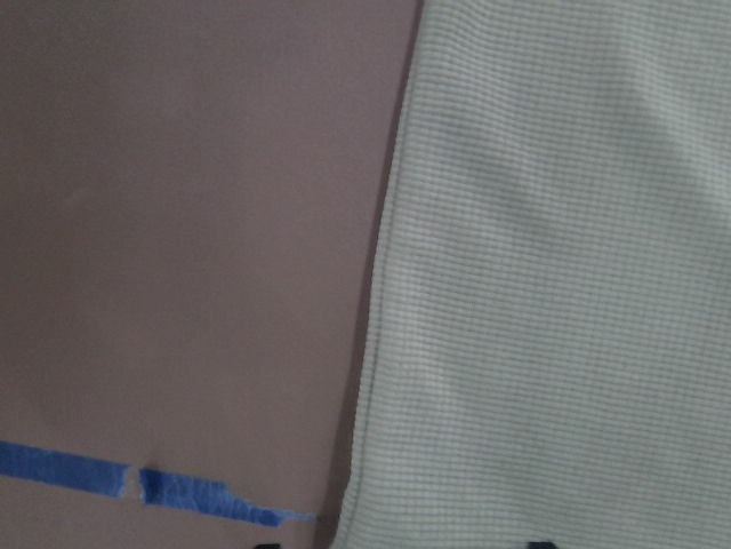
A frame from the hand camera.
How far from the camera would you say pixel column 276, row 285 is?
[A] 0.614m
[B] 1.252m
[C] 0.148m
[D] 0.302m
C
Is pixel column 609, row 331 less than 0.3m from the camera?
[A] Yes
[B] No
A
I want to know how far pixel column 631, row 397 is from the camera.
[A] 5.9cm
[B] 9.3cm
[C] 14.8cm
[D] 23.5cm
C
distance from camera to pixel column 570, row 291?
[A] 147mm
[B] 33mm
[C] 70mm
A
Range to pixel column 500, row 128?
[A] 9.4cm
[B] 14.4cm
B
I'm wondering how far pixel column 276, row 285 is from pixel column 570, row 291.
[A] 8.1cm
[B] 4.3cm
A
